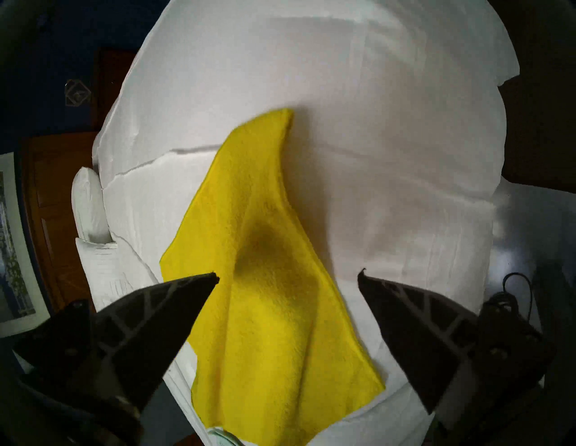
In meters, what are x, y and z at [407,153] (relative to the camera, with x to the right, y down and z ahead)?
(0.076, -0.040, 0.130)

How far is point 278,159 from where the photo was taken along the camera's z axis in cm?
12.5

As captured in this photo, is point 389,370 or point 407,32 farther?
point 389,370

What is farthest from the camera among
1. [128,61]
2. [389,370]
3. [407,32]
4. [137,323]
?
[128,61]

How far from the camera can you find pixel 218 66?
0.153 m

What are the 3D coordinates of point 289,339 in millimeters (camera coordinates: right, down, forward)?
(3, 79, 136)

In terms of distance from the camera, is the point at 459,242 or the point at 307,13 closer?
the point at 307,13

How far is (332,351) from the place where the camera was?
140 mm

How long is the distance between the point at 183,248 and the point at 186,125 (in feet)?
0.382

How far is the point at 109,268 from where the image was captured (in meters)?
0.997

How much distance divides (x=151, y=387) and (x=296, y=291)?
89mm

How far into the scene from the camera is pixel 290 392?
0.468 feet

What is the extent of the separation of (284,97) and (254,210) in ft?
0.234

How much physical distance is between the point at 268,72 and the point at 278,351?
0.182 m

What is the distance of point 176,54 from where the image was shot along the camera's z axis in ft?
0.676

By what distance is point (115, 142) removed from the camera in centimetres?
60.8

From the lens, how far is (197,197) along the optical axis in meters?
0.175

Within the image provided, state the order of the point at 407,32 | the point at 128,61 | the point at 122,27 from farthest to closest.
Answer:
the point at 128,61 → the point at 122,27 → the point at 407,32

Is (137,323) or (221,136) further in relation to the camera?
(221,136)

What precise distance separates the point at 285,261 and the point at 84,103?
216.0 cm

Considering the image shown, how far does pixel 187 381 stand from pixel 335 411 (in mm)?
403

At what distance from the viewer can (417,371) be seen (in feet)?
0.203

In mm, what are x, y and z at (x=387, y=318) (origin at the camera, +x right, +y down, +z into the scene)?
(42, 41, 85)
